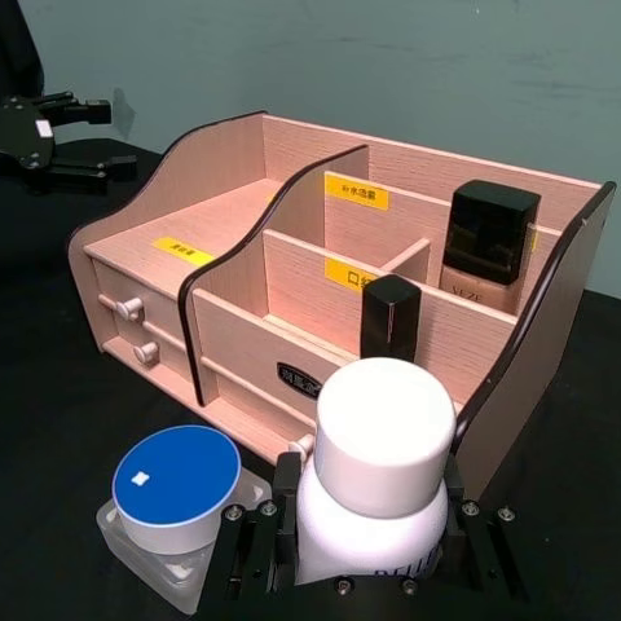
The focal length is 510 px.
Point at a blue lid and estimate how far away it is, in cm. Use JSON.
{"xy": [177, 475], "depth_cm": 21.7}
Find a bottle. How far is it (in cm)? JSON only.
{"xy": [373, 503], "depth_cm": 12.0}
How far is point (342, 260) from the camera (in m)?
0.28
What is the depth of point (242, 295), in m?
0.31
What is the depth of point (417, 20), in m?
0.46
